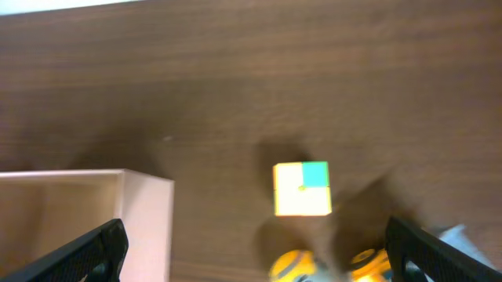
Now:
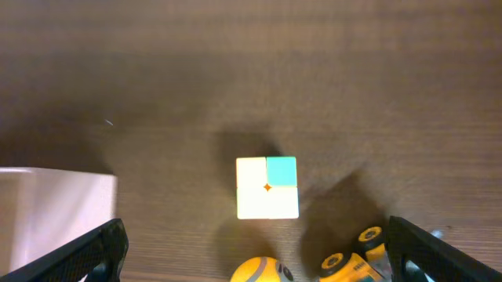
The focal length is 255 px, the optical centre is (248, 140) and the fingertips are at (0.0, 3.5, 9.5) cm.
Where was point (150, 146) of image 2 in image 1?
[202, 157]
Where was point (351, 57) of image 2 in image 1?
[373, 76]
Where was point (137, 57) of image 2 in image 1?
[190, 83]
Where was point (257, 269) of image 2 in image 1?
[294, 260]
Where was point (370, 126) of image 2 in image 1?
[394, 135]
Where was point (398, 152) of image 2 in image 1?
[421, 158]
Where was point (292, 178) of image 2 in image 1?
[325, 180]
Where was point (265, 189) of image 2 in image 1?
[300, 190]
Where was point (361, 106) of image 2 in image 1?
[384, 118]
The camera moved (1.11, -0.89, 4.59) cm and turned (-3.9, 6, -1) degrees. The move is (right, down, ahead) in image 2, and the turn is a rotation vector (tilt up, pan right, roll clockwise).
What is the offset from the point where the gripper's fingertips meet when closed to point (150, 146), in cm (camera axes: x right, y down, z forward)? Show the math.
In image 1: (202, 157)
Lens distortion: small
Without the rotation = (202, 157) rotated by (3.9, -6, 1) degrees = (174, 139)
Disparity in x = 174 - 150 = 24 px
Pixels from centre = 174 - 248 = -74 px
Depth = (focal length * move right - pixels from centre * move ahead) / disparity = (255 * 1.11 - (-74) * 4.59) / 24 = (283.05 - (-339.66)) / 24 = 622.71 / 24 = 25.9 cm
Right of the camera = (x - centre x) * depth / focal length = (150 - 248) * 25.9 / 255 = -10.0 cm
Down from the camera = (y - centre y) * depth / focal length = (146 - 140) * 25.9 / 255 = 0.6 cm
From the fingertips = (right, down, depth) - fingertips = (-10.0, 0.6, 25.9) - (0.0, 3.5, 9.5) = (-10.0, -2.9, 16.4) cm
Is that point where the fingertips would close? no
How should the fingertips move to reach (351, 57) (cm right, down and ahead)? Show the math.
In image 1: (373, 76)
Lens distortion: small
Without the rotation = (373, 76) rotated by (3.9, -6, 1) degrees = (345, 62)
Disparity in x = 345 - 351 = -6 px, too small to triangulate
Depth by eye: about 28.3 cm
Right of the camera = (x - centre x) * depth / focal length = (351 - 248) * 28.3 / 255 = 11.4 cm
Down from the camera = (y - centre y) * depth / focal length = (57 - 140) * 28.3 / 255 = -9.2 cm
From the fingertips = (right, down, depth) - fingertips = (11.4, -9.2, 28.3) - (0.0, 3.5, 9.5) = (11.4, -12.7, 18.8) cm
Is that point where the fingertips would close? no
